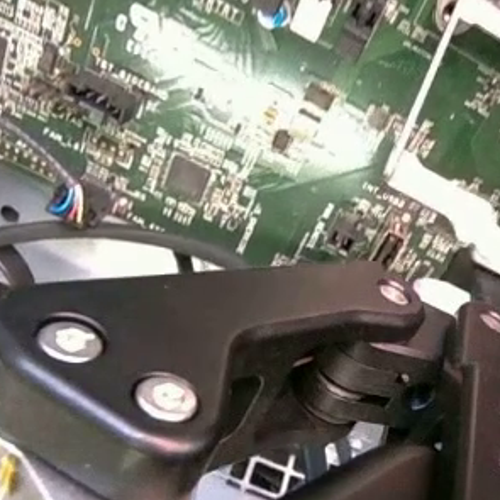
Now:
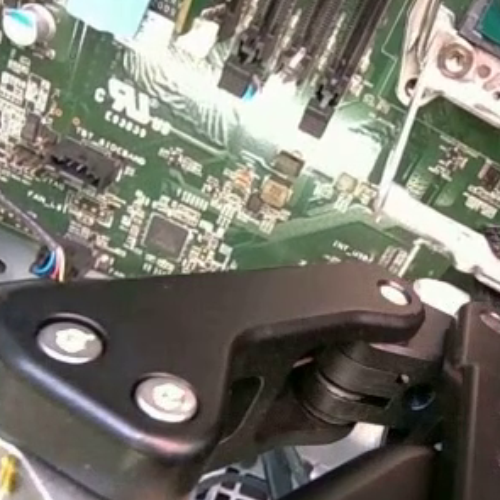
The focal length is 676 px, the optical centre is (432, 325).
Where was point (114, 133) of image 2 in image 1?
[135, 64]
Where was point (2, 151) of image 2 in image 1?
[17, 84]
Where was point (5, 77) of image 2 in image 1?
[22, 2]
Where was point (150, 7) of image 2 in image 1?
out of view
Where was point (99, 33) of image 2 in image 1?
out of view
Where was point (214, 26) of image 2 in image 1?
out of view
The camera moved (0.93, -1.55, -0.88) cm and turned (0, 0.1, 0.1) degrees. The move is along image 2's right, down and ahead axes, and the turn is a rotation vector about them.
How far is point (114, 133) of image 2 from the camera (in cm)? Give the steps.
In image 1: (135, 64)
Lens distortion: small
Corrected for the turn = (135, 64) rotated by (0, -0.1, -0.1) degrees = (133, 64)
Parallax in y = 64 - 133 = -69 px
Pixels from centre = 64 - 325 = -261 px
Depth = (focal length * move down - pixels from centre * move ahead) / parallax = (676 * (-1.55) - (-261) * (-0.88)) / (-69) = (-1047.8 - 229.68) / (-69) = -1277.48 / (-69) = 18.5 cm
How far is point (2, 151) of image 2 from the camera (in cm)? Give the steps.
In image 1: (17, 84)
Lens distortion: too large to triangulate
Estimated depth: about 18.5 cm
